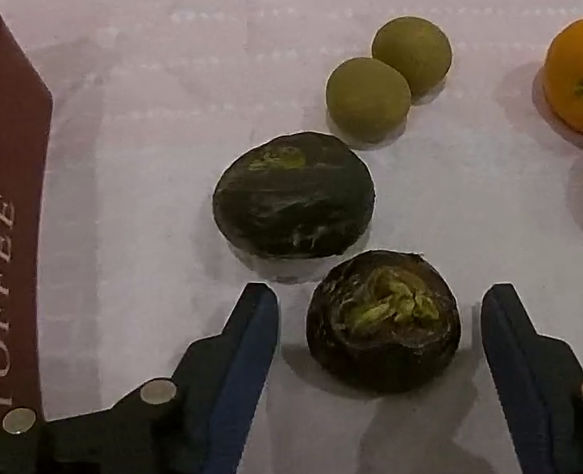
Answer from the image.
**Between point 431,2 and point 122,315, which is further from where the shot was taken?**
point 431,2

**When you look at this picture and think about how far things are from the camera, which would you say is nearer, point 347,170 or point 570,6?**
point 347,170

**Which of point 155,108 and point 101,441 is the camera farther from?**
point 155,108

